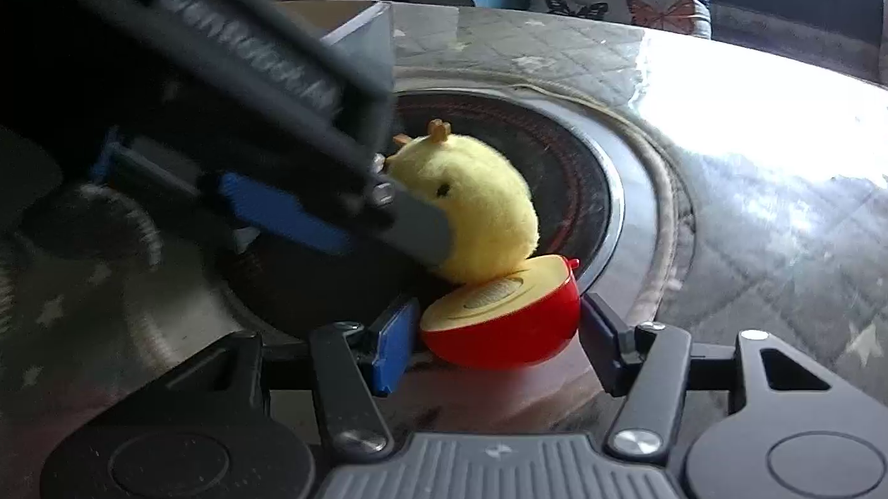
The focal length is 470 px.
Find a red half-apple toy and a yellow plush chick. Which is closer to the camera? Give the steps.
Red half-apple toy: at (517, 320), depth ~ 12.1 cm
Yellow plush chick: at (458, 174), depth ~ 15.8 cm
Compare the depths: 12.1 < 15.8
Closer to the camera: red half-apple toy
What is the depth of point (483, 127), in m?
0.31
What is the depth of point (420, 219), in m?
0.12
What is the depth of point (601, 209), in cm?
23.9
